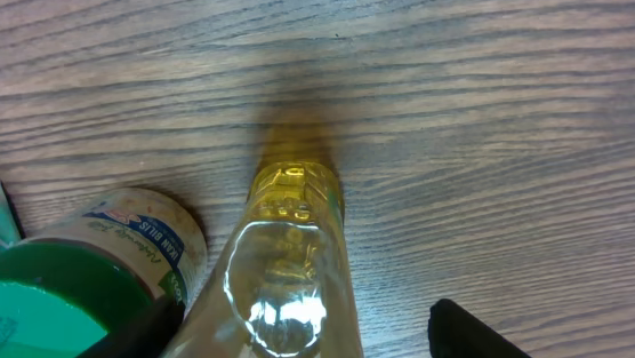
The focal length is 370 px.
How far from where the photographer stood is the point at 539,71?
164 millimetres

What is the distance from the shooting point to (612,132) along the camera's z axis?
17.2 centimetres

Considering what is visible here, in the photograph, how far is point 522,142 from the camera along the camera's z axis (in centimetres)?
17.3

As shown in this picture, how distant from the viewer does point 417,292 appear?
0.196 metres

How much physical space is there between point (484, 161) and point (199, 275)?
0.144 metres

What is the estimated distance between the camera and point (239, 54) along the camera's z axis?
162 millimetres

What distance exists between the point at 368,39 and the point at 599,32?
0.100 meters

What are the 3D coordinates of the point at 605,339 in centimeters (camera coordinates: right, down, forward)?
(16.1, 8.9, 20.4)

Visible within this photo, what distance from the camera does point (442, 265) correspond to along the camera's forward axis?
0.191m

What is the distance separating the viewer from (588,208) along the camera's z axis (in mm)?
183

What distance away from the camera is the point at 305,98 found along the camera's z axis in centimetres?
16.8

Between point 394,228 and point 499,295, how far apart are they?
71 mm

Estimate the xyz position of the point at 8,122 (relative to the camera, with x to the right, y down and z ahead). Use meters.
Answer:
(-0.144, -0.026, 0.170)

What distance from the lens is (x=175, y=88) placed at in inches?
6.54

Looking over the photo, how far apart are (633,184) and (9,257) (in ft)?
0.842

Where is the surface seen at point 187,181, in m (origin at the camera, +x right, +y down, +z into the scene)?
(-0.063, 0.001, 0.179)

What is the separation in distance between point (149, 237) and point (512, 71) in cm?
16.9

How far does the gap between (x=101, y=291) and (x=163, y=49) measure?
0.104m

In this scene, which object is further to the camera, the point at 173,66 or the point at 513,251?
the point at 513,251
